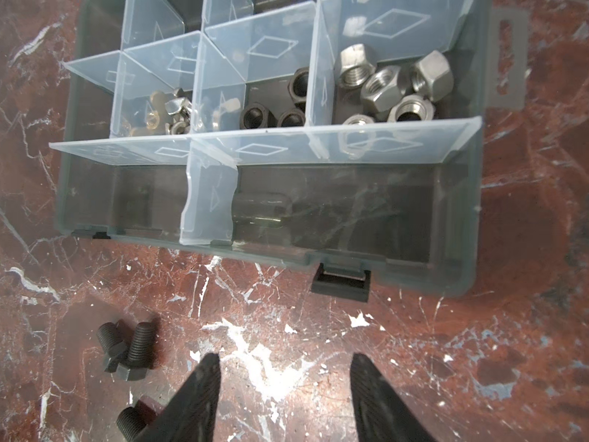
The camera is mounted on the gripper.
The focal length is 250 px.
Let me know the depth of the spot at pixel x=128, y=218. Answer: 239mm
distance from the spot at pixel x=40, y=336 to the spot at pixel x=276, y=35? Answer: 390mm
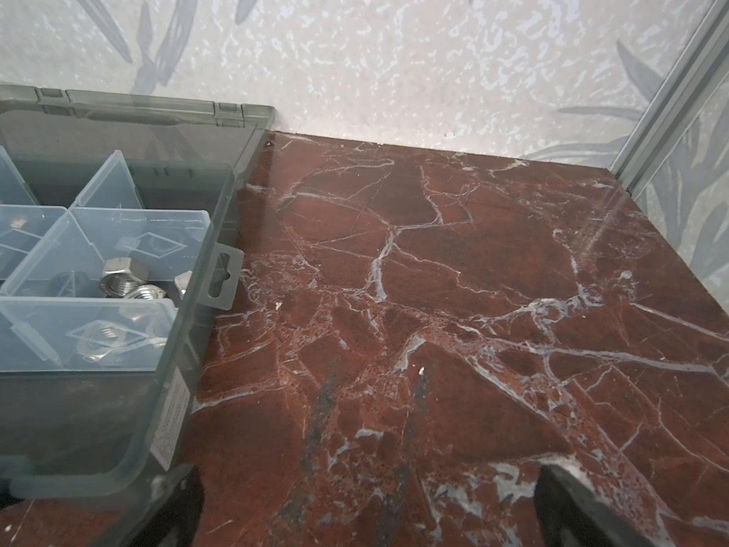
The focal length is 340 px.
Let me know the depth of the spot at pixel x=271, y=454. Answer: 167mm
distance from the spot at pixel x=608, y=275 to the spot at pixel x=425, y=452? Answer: 220mm
